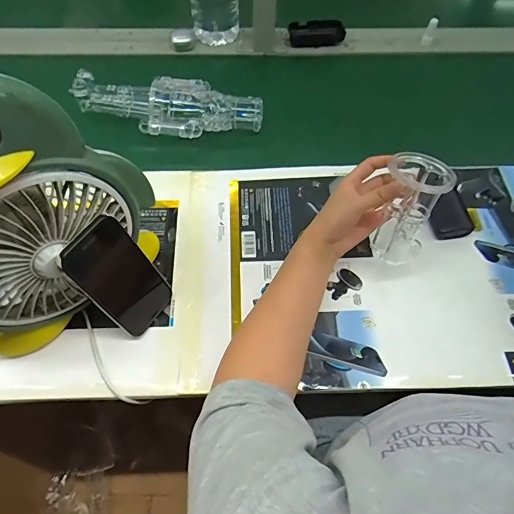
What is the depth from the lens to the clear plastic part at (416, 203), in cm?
46.7
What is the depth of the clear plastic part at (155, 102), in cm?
66.9
